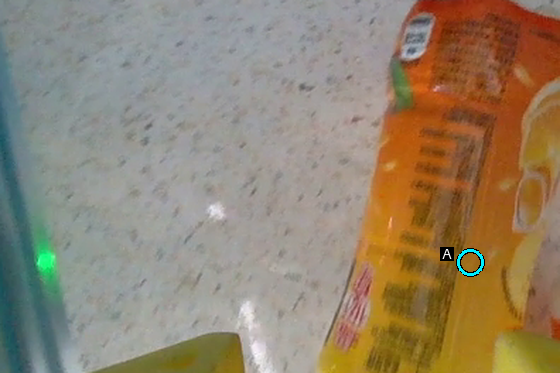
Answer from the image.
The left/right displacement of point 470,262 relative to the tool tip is 29 millimetres right.
